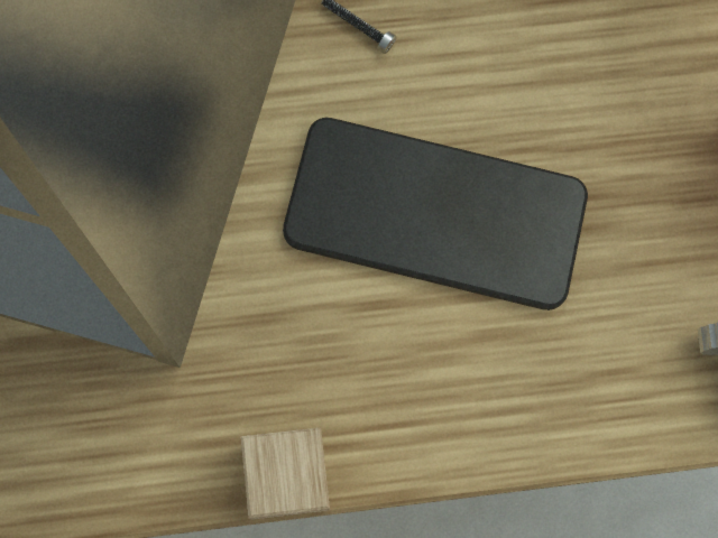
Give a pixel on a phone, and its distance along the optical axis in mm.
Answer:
(436, 213), 590 mm

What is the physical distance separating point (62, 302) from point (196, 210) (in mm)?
113

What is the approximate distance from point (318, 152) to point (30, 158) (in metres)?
0.340

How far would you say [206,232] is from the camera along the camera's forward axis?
0.540 m

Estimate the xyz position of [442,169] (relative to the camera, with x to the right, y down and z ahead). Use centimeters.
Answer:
(4.3, -5.1, 59.5)

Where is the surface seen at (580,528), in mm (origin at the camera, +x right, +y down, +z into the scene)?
(231, 271, 1221)

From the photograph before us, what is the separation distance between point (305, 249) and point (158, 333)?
0.391 ft

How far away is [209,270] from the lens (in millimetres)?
581

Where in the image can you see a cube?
(285, 473)

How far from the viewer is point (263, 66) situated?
57.1 cm

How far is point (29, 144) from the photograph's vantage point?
0.257 m

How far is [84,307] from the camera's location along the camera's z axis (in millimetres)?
568

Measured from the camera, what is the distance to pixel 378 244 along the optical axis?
0.585 metres

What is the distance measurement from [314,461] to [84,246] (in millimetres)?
221

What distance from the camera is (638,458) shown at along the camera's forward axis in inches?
22.64

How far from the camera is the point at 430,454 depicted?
571 millimetres
